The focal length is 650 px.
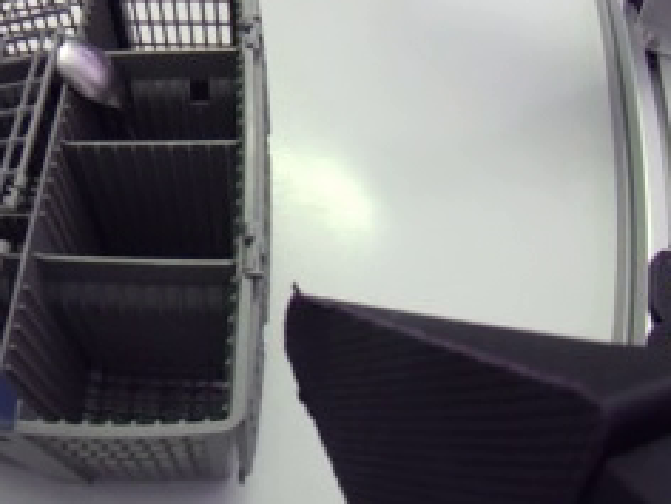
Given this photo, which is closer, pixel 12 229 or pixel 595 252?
pixel 12 229

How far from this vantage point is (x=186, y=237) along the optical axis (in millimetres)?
285

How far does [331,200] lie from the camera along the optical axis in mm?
360

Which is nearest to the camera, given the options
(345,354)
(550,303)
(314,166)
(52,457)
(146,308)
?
(345,354)

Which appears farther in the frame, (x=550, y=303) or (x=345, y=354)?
(x=550, y=303)

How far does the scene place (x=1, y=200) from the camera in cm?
20.0

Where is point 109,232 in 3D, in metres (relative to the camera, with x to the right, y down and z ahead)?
(-0.101, -0.008, 0.277)

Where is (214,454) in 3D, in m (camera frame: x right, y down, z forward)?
(-0.038, 0.071, 0.219)

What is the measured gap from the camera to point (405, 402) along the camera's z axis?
83 millimetres

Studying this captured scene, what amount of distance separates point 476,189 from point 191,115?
6.96 inches

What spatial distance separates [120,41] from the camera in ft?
0.996

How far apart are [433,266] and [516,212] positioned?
6.4 cm

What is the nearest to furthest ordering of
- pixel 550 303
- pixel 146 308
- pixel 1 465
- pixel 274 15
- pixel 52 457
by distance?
pixel 52 457 < pixel 146 308 < pixel 1 465 < pixel 550 303 < pixel 274 15

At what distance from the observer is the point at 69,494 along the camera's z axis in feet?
0.876

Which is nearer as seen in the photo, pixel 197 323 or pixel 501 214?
pixel 197 323

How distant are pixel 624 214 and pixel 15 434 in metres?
0.342

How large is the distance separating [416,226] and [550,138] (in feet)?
0.386

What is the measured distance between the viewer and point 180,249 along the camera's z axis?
29.1 cm

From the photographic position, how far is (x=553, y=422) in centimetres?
5.9

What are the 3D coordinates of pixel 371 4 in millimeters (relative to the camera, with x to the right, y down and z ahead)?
(33, -173, 445)

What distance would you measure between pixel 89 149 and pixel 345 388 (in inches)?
7.05

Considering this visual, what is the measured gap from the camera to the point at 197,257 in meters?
0.297

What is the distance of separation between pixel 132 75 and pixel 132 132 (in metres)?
0.030
